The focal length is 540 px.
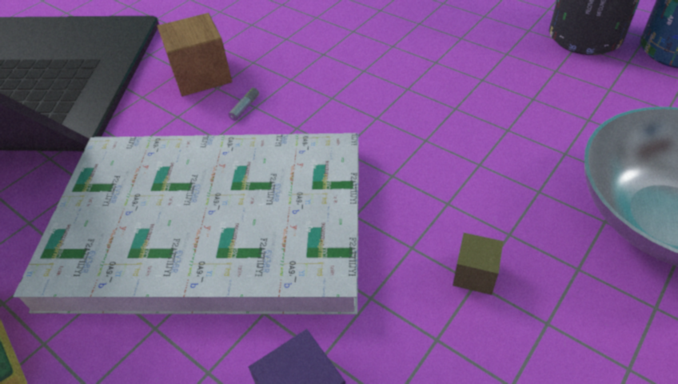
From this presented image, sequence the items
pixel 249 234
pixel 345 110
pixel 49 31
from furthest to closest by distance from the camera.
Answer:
pixel 49 31 → pixel 345 110 → pixel 249 234

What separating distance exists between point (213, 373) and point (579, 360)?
0.250 meters

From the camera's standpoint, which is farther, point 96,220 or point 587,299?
point 96,220

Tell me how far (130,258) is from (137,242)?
14 millimetres

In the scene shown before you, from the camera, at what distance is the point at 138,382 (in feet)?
1.226

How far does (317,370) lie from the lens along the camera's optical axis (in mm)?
328

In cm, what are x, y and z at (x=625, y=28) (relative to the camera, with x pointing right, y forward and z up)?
(30.3, 57.4, 17.3)

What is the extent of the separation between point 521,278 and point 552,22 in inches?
13.30

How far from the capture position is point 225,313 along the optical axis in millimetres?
405

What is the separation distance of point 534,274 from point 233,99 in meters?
0.346

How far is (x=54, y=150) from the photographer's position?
0.531 metres

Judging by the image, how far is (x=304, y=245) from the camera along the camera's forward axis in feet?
1.356

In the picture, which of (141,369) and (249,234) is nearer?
(141,369)

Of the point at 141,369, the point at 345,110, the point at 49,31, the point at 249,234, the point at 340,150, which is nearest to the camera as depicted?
the point at 141,369

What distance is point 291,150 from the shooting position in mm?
484

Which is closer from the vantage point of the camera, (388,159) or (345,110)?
(388,159)

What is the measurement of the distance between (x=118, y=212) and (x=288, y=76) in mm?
244

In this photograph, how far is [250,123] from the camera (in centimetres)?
54.8

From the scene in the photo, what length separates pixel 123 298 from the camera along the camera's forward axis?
0.395 meters

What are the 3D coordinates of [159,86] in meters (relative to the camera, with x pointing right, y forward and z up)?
(-0.197, 0.597, 0.117)

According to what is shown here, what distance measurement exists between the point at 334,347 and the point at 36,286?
0.224 meters

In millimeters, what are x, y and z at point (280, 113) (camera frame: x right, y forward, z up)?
(-60, 557, 81)

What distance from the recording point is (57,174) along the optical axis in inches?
20.21
